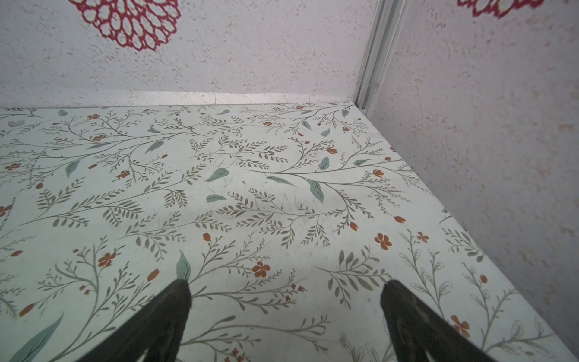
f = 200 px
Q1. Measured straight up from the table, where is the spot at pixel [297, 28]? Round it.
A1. Around 12 centimetres.

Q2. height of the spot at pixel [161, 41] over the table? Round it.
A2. Around 9 centimetres.

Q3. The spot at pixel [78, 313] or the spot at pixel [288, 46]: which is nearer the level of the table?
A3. The spot at pixel [78, 313].

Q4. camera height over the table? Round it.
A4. Around 18 centimetres.

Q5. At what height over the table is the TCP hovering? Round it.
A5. Around 8 centimetres.

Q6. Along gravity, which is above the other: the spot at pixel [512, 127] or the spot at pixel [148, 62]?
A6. The spot at pixel [512, 127].

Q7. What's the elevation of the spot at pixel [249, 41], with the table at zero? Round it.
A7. Around 9 centimetres.

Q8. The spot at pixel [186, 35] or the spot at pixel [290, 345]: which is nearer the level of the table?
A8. The spot at pixel [290, 345].

